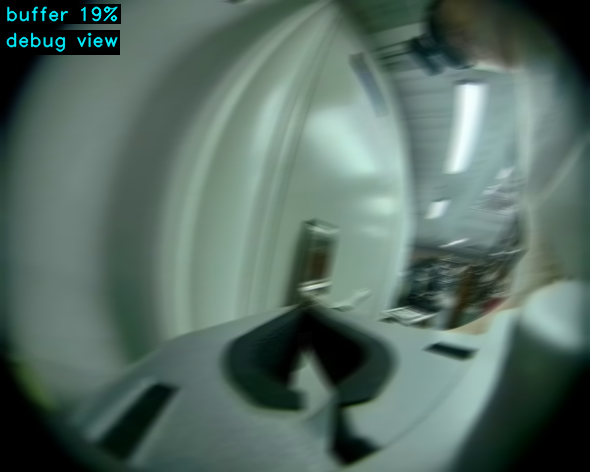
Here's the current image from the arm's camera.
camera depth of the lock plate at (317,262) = 8.7 inches
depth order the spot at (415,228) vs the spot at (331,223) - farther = the spot at (415,228)
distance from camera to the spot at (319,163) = 8.1 inches
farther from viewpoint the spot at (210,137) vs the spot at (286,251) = the spot at (286,251)
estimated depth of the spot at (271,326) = 2.8 inches
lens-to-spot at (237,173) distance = 4.2 inches
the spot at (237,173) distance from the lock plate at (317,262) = 6.8 inches
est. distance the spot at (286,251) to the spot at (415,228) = 169.7 inches
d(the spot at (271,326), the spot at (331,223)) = 8.4 inches
